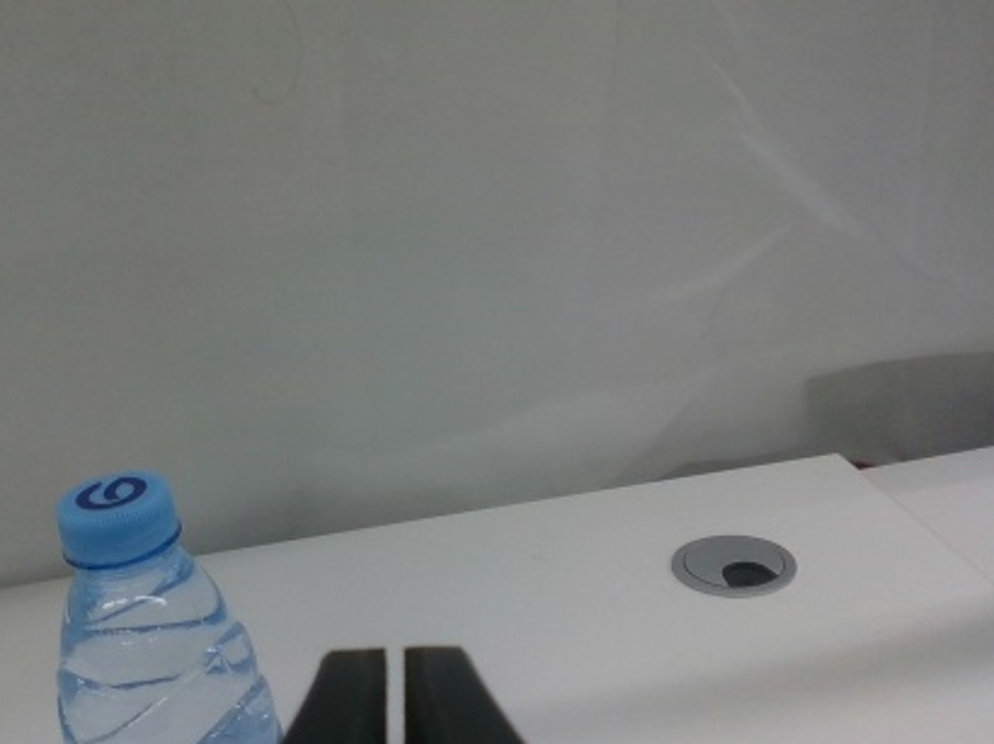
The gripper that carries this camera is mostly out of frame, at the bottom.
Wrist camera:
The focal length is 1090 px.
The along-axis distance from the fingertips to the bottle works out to 0.144 m.
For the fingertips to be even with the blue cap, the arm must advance 0.151 m.
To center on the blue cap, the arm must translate left.
